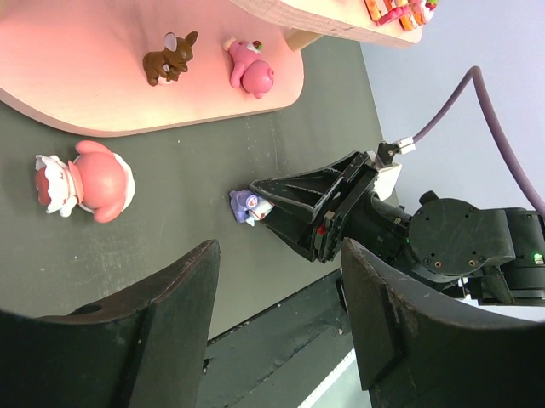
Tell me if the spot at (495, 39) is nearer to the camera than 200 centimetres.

Yes.

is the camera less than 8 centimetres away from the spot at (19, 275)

No.

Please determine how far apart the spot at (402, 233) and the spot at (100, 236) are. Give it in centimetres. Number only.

25.4

